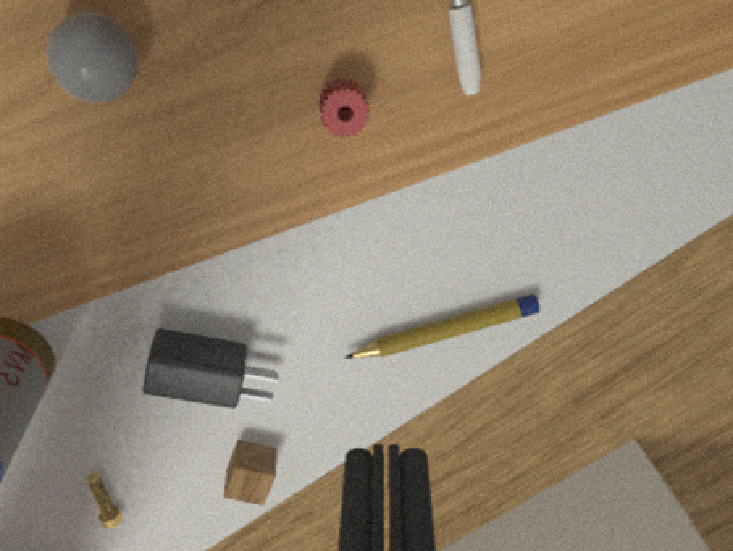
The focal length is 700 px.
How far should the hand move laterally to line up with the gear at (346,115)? Something like 0.6 in to the left.
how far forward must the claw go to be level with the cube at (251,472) Approx. 8.3 in.
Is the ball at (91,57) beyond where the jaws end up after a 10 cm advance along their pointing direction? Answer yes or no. yes
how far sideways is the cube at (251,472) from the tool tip Roughly 2.8 in to the left.
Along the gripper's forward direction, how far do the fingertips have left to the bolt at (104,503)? Around 8.5 in forward.
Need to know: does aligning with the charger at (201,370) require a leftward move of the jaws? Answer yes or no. yes
